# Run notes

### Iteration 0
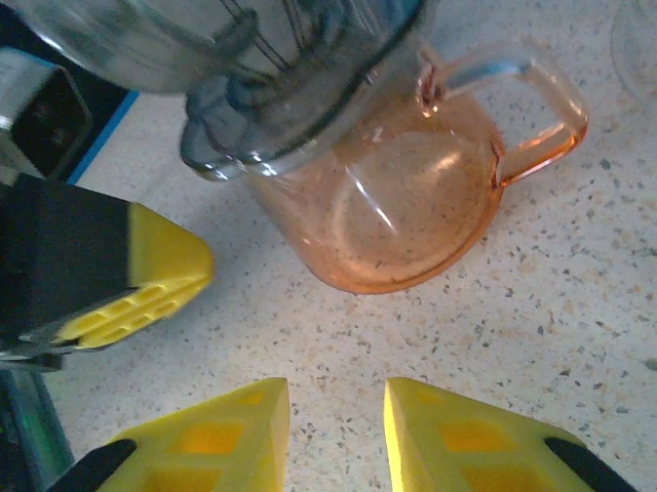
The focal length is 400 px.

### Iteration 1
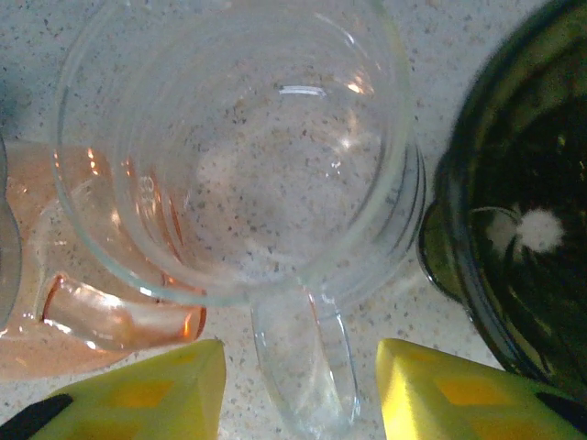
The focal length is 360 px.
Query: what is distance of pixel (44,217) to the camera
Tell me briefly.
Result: Estimated at 19.1 centimeters.
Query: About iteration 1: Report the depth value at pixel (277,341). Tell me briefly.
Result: Looks like 16.0 centimeters.
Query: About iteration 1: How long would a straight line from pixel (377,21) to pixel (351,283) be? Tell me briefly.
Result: roughly 12.1 centimeters
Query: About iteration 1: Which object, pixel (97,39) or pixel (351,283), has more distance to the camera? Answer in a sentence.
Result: Pixel (97,39) is further away.
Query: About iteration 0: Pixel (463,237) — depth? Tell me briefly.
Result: Maybe 16.4 centimeters.
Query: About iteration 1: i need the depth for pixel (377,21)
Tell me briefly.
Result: Somewhere near 16.5 centimeters.
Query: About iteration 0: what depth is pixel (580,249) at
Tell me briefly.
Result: Approximately 14.2 centimeters.
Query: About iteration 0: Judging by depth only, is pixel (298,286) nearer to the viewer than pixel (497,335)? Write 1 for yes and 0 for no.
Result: 0
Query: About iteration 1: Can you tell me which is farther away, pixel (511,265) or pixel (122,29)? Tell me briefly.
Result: Pixel (122,29), I'd say.
